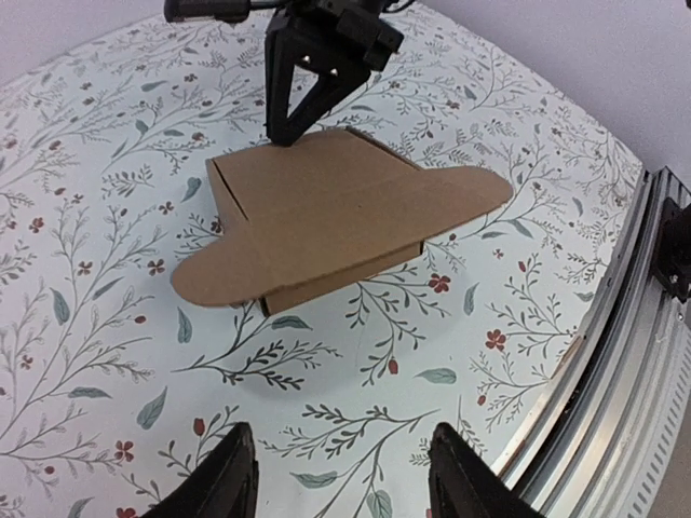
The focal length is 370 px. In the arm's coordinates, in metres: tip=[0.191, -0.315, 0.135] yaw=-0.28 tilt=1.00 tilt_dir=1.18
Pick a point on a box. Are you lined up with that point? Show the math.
Box: pixel (322, 213)
Spot straight below the gripper: (307, 452)
Gap right in the image ≈ -0.004 m
Gap up in the image ≈ 0.114 m
Image right, in the arm's axes = (cos(yaw), sin(yaw)) = (cos(-0.28), sin(-0.28)) = (0.961, -0.276)
Image up, in the arm's axes = (-sin(yaw), cos(yaw)) = (0.276, 0.961)
Move = gap right * image right + gap up * image up = -0.004 * (0.961, -0.276) + 0.114 * (0.276, 0.961) = (0.028, 0.111) m
Target = tip + move = (0.191, -0.315) + (0.028, 0.111) = (0.219, -0.204) m
Length of the move = sqrt(0.028^2 + 0.111^2) = 0.114 m
Lined up (within 0.02 m)? 0.114 >= 0.02, so no
